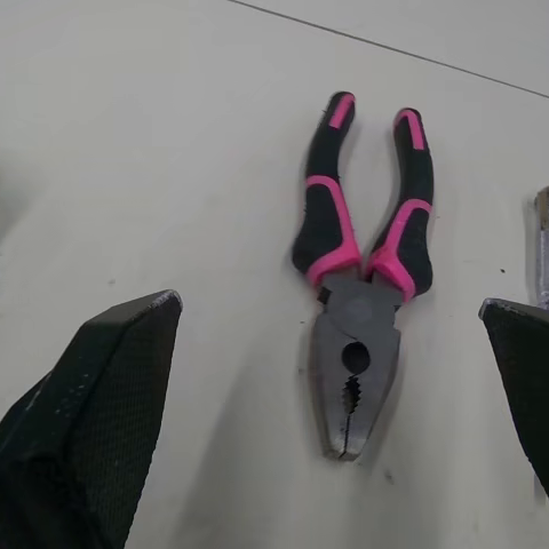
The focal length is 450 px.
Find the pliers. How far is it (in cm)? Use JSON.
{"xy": [356, 337], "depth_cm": 13.8}
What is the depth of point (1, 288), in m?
0.14
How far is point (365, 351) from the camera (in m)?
0.14
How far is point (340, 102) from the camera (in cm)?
19.6
